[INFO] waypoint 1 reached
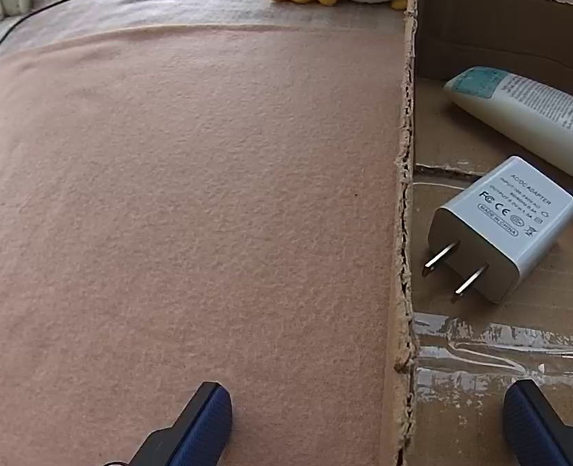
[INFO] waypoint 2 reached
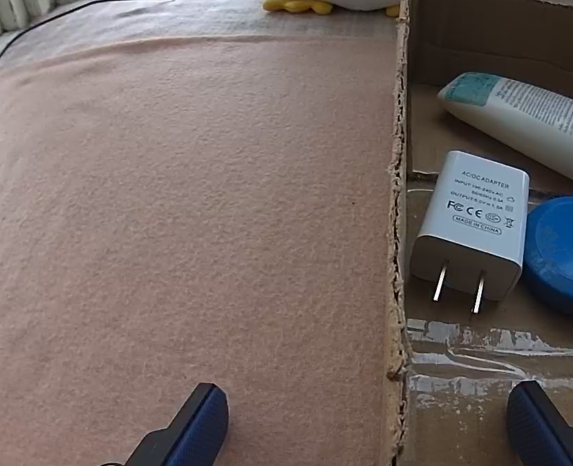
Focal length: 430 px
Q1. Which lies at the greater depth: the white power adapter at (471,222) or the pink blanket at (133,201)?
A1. Of the pair the white power adapter at (471,222) and the pink blanket at (133,201), the one farther out is the pink blanket.

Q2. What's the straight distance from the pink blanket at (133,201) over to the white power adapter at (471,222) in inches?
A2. The straight-line distance between the pink blanket at (133,201) and the white power adapter at (471,222) is 5.5 in.

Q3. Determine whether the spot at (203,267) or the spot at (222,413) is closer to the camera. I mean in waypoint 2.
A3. Between the spot at (203,267) and the spot at (222,413), the one that comes first in depth is the spot at (222,413).

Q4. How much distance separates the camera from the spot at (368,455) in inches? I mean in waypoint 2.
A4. The estimated depth of the spot at (368,455) from the camera is 4.2 in.

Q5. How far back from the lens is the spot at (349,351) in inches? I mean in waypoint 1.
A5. The photo places the spot at (349,351) at a depth of 5.0 in.

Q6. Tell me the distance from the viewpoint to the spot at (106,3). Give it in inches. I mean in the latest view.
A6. The spot at (106,3) lies at roughly 15.7 in from the camera.

